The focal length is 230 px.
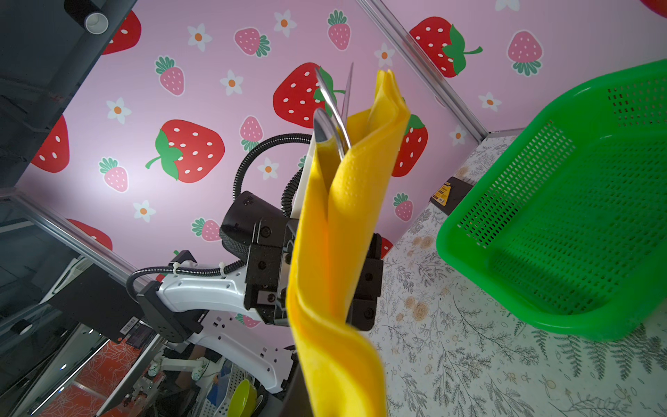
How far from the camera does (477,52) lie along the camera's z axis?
55.7 centimetres

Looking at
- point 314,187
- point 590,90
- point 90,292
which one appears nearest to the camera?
point 314,187

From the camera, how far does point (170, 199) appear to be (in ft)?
2.27

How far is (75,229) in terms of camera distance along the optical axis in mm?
675

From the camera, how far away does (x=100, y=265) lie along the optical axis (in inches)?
26.90

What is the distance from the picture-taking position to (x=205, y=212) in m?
0.71

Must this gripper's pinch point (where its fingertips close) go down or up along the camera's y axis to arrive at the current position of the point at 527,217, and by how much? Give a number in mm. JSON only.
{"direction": "up", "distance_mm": 26}

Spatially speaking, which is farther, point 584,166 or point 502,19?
point 502,19

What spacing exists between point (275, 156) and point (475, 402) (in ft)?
2.15

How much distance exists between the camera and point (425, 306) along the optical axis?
49.2 cm

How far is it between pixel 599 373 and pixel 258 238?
38.6cm

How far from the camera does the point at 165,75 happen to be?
0.63 metres

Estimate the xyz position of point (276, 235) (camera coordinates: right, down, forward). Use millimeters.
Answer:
(-39, 21, 167)

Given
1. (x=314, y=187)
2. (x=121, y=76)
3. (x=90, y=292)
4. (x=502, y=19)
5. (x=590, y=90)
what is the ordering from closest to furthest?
(x=314, y=187), (x=590, y=90), (x=502, y=19), (x=121, y=76), (x=90, y=292)

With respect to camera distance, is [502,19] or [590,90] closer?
[590,90]

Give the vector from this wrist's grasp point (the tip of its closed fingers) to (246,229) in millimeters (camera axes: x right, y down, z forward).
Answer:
(-85, -26, 145)

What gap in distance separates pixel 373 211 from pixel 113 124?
85.2cm

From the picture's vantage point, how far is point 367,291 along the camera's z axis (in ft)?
0.59

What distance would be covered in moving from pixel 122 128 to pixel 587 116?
1046 mm

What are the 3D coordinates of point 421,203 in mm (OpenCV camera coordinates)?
(308, 2, 788)

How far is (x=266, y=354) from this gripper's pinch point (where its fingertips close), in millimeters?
436

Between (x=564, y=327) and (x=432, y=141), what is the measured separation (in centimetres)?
62.0

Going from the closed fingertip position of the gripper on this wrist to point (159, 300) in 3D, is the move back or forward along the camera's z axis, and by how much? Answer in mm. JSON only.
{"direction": "forward", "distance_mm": 262}

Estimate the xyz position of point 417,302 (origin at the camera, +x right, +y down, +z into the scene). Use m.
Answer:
(0.193, 0.204, 0.514)

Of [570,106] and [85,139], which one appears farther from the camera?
[85,139]

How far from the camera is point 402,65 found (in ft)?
2.31

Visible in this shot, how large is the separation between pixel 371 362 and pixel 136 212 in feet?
2.80
